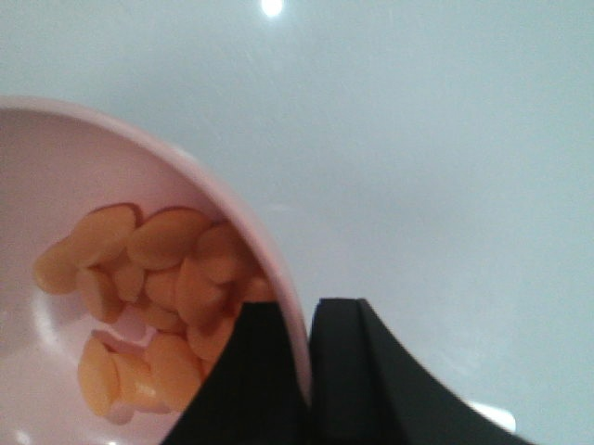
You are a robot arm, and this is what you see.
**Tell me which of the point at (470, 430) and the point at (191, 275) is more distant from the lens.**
point at (191, 275)

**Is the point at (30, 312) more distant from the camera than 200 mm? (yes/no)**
No

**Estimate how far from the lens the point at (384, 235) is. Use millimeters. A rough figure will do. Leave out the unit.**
235

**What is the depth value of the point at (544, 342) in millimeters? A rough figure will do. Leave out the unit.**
221

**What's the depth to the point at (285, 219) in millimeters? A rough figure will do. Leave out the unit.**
242

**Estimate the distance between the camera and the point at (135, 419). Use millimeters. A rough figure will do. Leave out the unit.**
154

